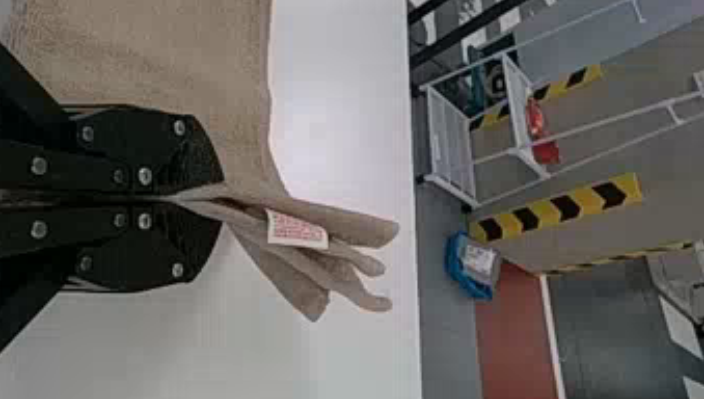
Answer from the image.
Between the spot at pixel (549, 375) and the spot at pixel (289, 329), the nearer to the camera turns out to be the spot at pixel (289, 329).
Between the spot at pixel (50, 57) and the spot at pixel (702, 219), the nearer to the camera turns out to be the spot at pixel (50, 57).
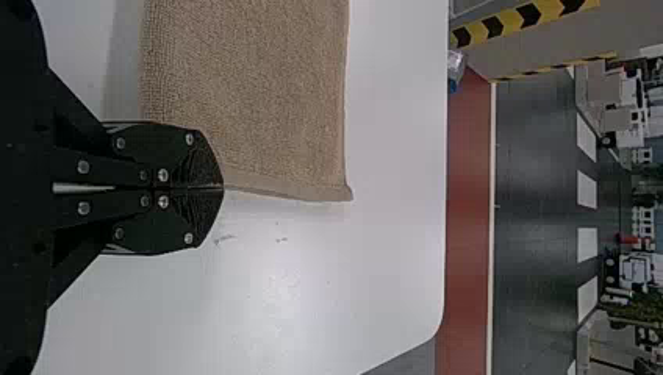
Between the spot at pixel (305, 38) and the towel seen at (250, 94), the nearer to the camera turns out to be the towel seen at (250, 94).
Between the spot at pixel (363, 188) and the spot at pixel (645, 210), the nearer to the camera turns out to be the spot at pixel (363, 188).
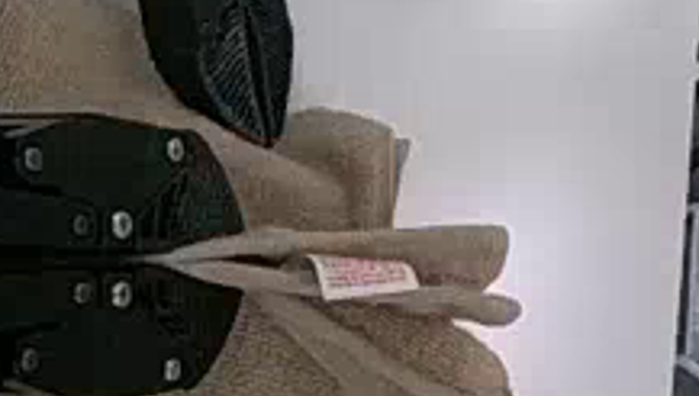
Between the spot at pixel (278, 198) and the spot at pixel (410, 59), the nearer to the camera turns out to be the spot at pixel (278, 198).
Between the spot at pixel (494, 27) and the spot at pixel (268, 326), the nearer to the camera turns out to be the spot at pixel (268, 326).
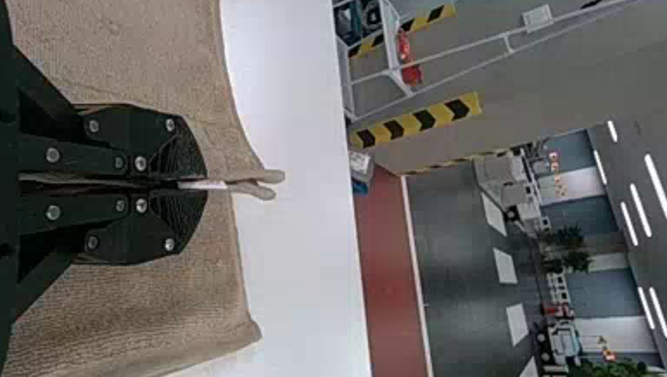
Between the spot at pixel (438, 345) and the towel seen at (133, 305), the nearer to the camera turns out to be the towel seen at (133, 305).
Between the spot at pixel (135, 353) and the spot at pixel (472, 71), the nearer to the camera turns out to be the spot at pixel (135, 353).
